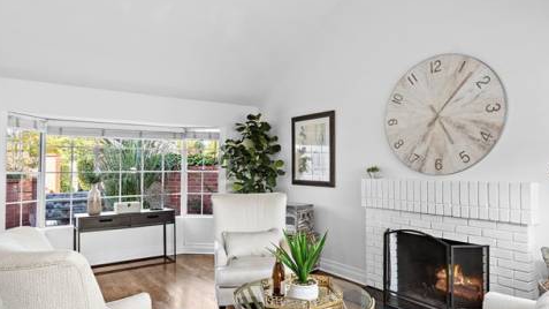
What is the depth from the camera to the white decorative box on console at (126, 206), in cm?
499.4
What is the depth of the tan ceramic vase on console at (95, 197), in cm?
468.4
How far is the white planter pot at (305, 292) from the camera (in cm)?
225.8
